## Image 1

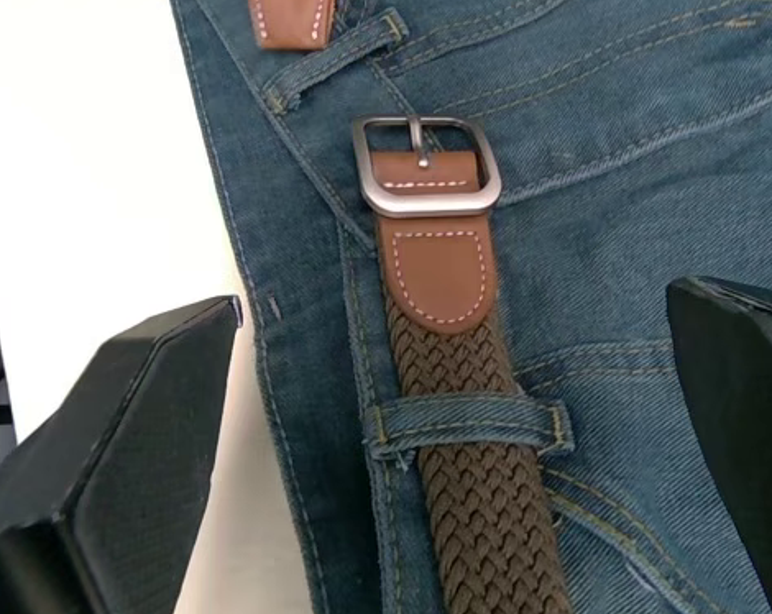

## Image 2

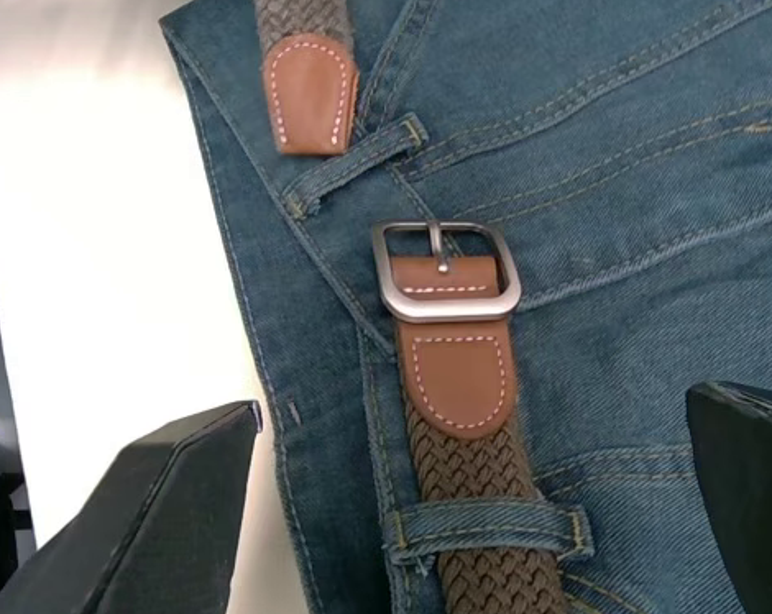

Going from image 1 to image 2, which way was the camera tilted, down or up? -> up
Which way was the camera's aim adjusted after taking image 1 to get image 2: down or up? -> up
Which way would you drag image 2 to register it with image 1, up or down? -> up
